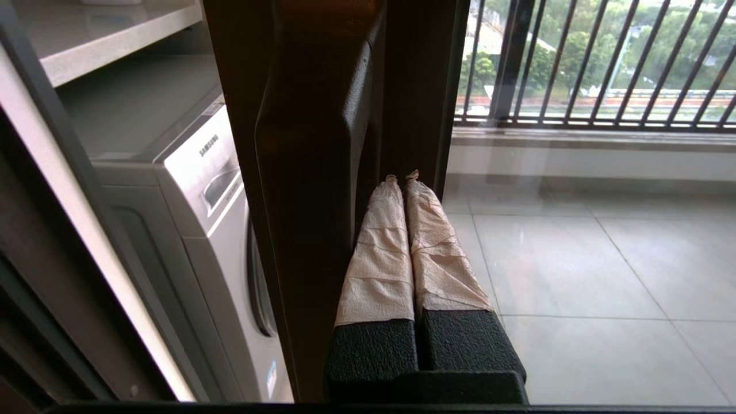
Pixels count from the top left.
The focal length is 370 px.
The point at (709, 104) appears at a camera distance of 204 cm.
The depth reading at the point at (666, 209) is 196 cm.
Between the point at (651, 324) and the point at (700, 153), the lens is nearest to the point at (651, 324).
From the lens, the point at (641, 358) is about 139 cm away.
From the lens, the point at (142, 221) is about 56 cm away.
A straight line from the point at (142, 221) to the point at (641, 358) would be 168 cm long.
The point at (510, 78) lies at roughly 191 cm from the camera.
